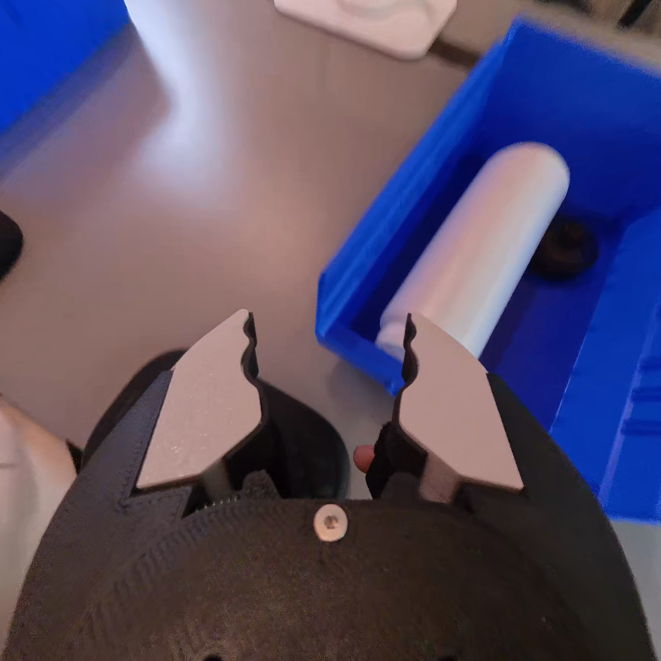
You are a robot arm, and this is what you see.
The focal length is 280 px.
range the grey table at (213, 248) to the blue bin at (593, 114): 35.3 cm
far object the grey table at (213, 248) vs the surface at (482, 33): the surface at (482, 33)
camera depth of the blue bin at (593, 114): 23.8 cm
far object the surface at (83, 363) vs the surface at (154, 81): the surface at (154, 81)
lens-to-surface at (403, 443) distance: 7.0 cm
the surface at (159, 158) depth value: 30.0 cm
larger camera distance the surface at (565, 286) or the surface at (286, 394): the surface at (565, 286)
